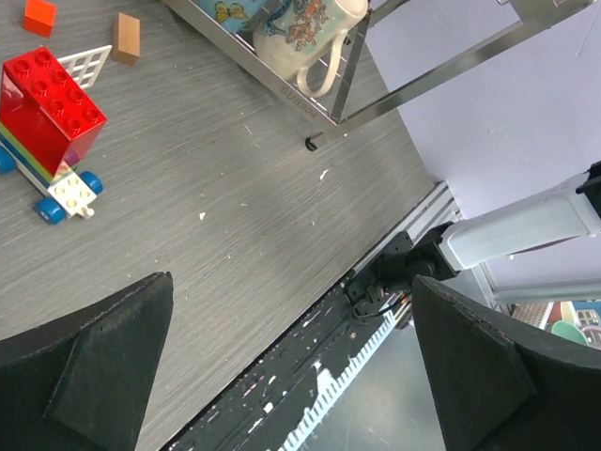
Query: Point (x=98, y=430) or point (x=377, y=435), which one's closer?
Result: It's point (x=98, y=430).
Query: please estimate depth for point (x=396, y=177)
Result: Approximately 31.3 in.
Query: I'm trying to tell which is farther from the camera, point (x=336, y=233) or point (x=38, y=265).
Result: It's point (x=336, y=233).
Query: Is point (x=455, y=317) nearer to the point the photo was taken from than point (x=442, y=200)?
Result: yes
